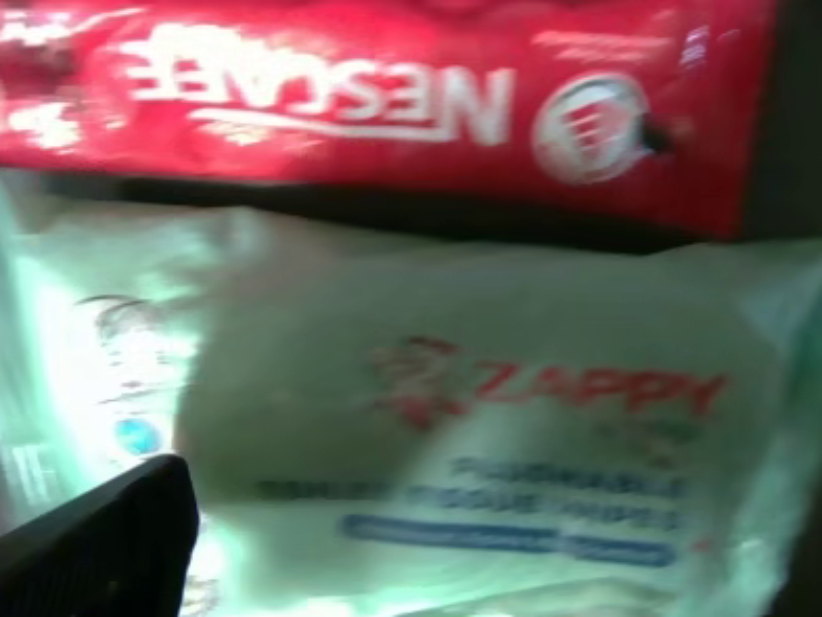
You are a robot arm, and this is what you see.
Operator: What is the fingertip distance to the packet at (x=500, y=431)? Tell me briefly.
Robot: The packet at (x=500, y=431) sits 1.0 cm from the gripper's fingertips.
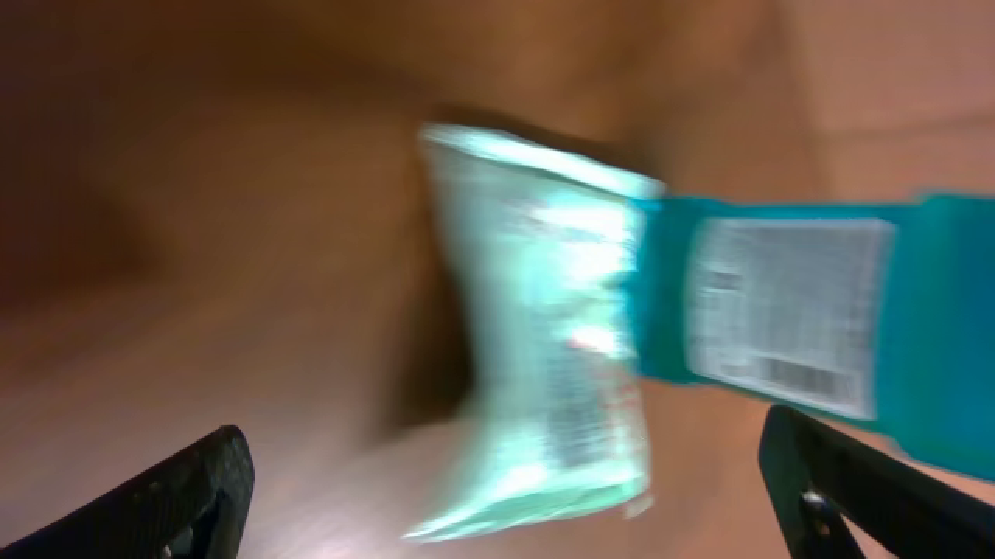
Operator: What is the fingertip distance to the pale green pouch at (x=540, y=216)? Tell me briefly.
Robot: The pale green pouch at (x=540, y=216) sits 10.0 cm from the gripper's fingertips.
